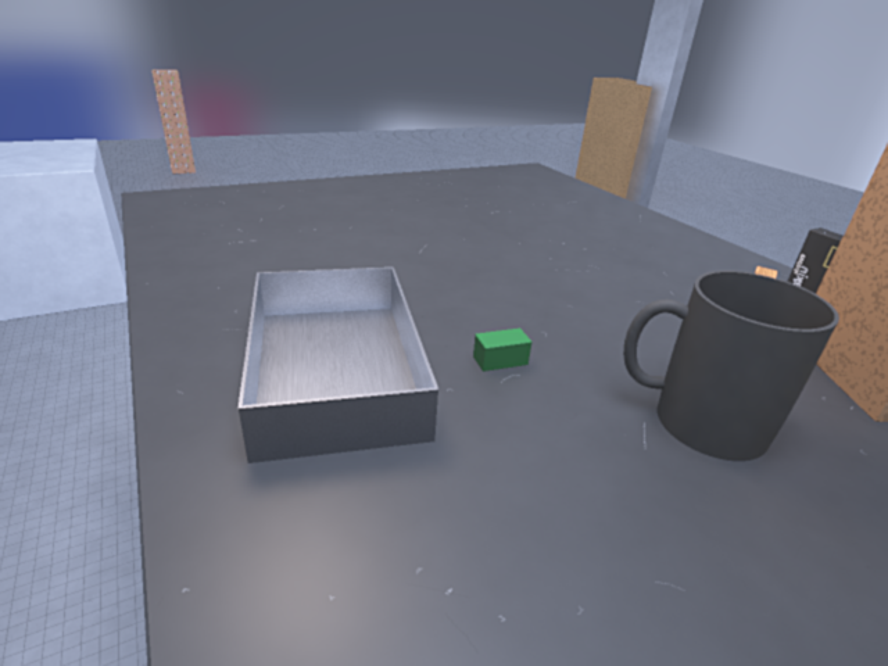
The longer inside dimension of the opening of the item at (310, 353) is 195 mm.
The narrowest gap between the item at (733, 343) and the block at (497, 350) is 79 mm.
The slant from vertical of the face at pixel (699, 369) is 1 degree.
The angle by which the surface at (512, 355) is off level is 90 degrees.
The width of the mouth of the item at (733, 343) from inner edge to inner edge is 84 mm.
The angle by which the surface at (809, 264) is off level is 90 degrees.
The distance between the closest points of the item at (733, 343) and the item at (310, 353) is 151 mm.
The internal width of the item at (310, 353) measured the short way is 123 mm.
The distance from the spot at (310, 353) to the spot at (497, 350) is 163 mm.
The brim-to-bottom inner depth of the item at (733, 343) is 109 mm.
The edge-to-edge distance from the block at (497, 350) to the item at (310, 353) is 58 mm.
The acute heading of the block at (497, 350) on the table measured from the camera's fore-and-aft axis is 69 degrees.
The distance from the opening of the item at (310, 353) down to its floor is 45 mm.
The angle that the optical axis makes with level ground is 31 degrees.
